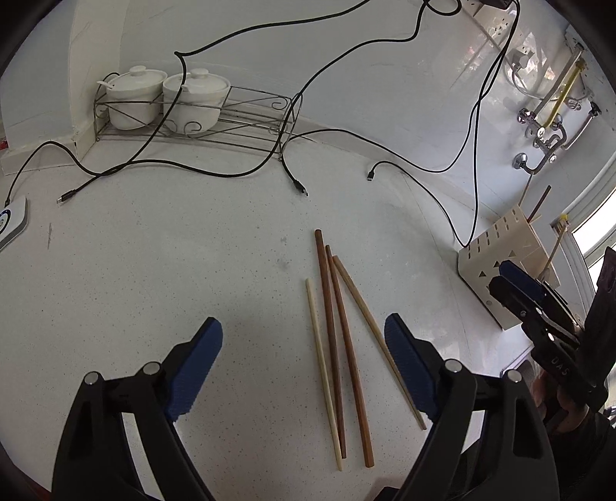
* **greater camera distance (the surface at 350,320, the white speckled desk at pixel 173,262):** The surface at 350,320.
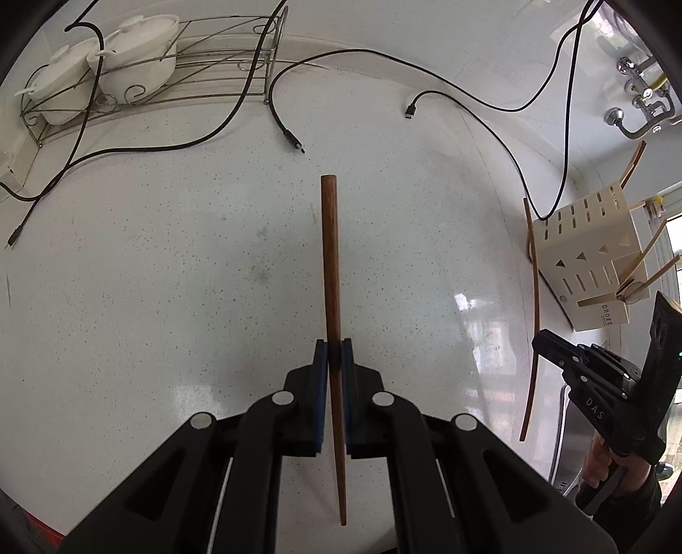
* **greater camera distance (the white speckled counter at pixel 170,277, the surface at 525,381):** The surface at 525,381.
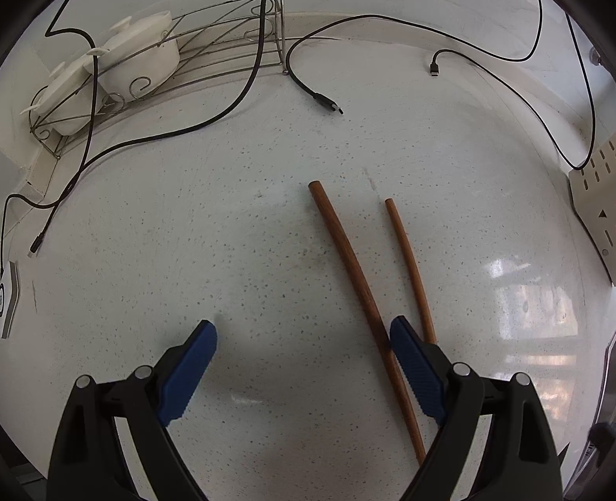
* **greater camera distance (the surface at 466,154, the speckled white tabletop at pixel 237,216):** The surface at 466,154.
